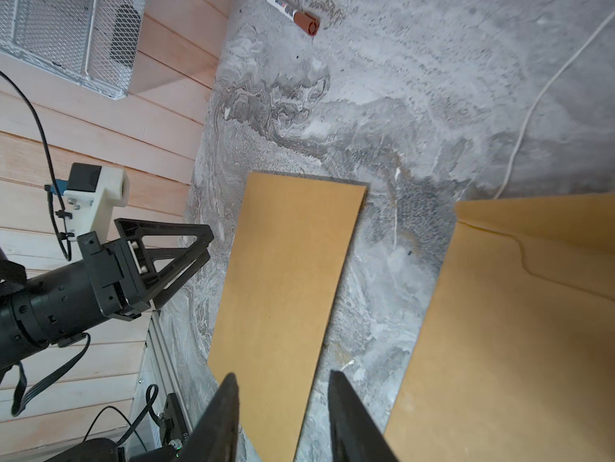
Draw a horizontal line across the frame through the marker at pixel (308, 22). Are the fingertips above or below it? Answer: below
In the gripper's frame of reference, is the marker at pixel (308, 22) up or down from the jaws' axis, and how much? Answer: 14.6 cm up
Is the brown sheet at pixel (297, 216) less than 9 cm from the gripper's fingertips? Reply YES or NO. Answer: NO
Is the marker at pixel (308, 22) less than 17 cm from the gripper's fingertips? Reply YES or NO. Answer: NO
